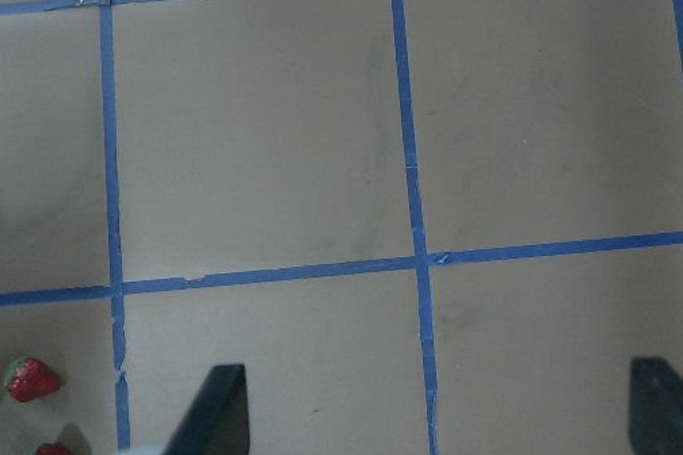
Input: In this wrist-cam shot, is the strawberry @ (30, 381) on the left or the right side of the fingers?
Output: left
Input: The strawberry @ (30, 381): does the gripper go up or down in its camera picture to point straight at it?
Output: down
Input: Approach-axis distance from fingertips to the strawberry @ (30, 381), please. (Unit: millimeters) A rough figure will do.
Output: about 296 millimetres
